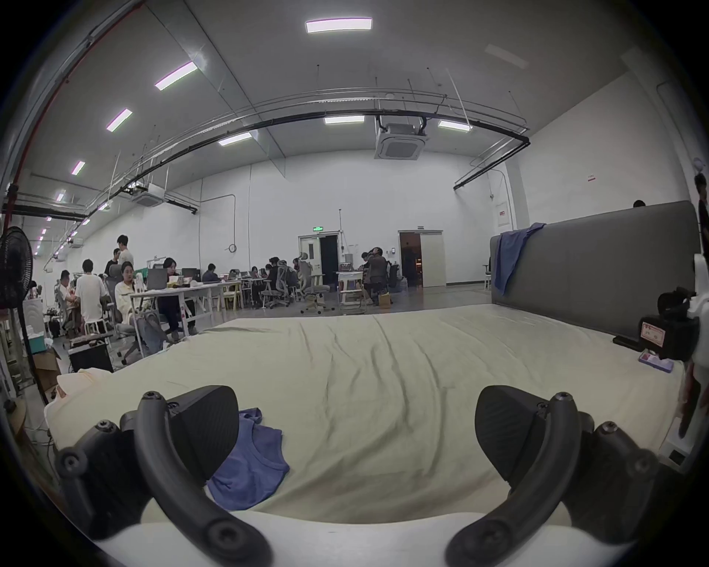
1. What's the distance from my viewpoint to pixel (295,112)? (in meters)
Depth: 4.245 m.
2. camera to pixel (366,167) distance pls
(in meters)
That's 6.912 m.
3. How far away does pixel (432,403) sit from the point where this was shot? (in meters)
I'd say 0.406 m.
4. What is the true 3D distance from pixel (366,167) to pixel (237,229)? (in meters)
~5.323 m
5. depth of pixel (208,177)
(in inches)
Close to 269.4 in.
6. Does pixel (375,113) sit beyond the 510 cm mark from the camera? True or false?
false
